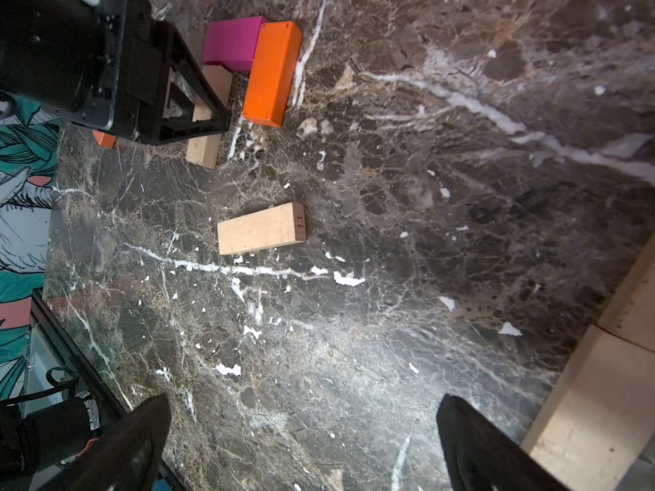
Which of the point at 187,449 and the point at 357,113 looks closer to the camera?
the point at 357,113

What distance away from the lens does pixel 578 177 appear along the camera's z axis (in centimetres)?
13.2

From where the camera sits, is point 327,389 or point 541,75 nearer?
point 541,75

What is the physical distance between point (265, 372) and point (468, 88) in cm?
21.4

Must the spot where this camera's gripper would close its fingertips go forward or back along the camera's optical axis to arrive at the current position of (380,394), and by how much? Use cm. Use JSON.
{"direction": "forward", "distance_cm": 7.5}

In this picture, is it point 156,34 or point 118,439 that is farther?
point 156,34

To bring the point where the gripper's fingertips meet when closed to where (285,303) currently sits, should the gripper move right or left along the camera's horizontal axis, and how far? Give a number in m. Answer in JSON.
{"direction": "left", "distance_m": 0.023}

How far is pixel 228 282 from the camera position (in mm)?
230

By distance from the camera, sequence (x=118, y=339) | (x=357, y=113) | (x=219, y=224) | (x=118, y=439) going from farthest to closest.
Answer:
1. (x=118, y=339)
2. (x=219, y=224)
3. (x=357, y=113)
4. (x=118, y=439)

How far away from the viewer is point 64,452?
28.7 cm

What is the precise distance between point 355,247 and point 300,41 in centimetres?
14.1

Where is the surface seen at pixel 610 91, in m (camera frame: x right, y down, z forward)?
(0.116, -0.060, 0.128)

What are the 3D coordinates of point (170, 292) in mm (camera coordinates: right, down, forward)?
(-162, 46, 267)

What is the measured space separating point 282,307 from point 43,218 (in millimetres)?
567

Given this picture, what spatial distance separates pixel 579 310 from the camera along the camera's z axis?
0.13m

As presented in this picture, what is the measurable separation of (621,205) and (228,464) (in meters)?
0.30

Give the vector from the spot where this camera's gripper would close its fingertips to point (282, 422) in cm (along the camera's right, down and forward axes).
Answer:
(-2.5, 7.2, 10.8)

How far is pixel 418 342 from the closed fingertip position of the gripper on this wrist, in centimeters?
8.9

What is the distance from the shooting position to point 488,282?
0.15 metres

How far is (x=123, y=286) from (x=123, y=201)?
0.318 feet

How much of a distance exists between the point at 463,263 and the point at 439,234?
0.061 ft

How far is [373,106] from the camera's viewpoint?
0.17m

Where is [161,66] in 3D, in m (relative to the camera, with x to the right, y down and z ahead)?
(-0.093, -0.093, 0.147)

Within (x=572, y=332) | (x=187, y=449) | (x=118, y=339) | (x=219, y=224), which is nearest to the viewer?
(x=572, y=332)

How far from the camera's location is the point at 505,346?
0.465 ft

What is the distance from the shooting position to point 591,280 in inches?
5.08

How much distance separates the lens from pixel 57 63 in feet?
0.41
